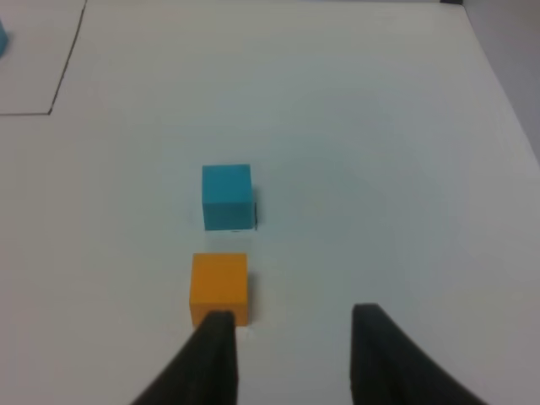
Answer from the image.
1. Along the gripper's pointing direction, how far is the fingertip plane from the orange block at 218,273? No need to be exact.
About 0.22 m, forward only.
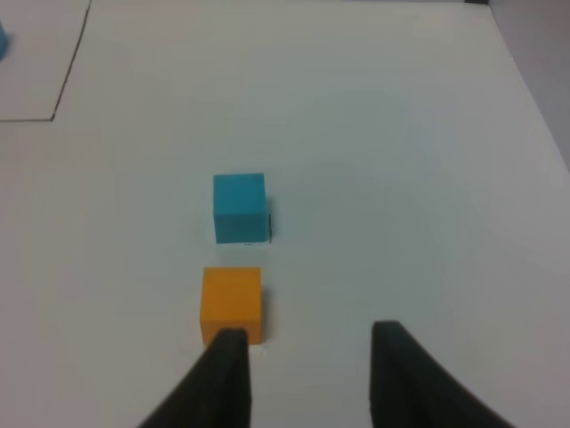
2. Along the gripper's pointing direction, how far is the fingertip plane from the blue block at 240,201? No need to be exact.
About 0.28 m, forward only.
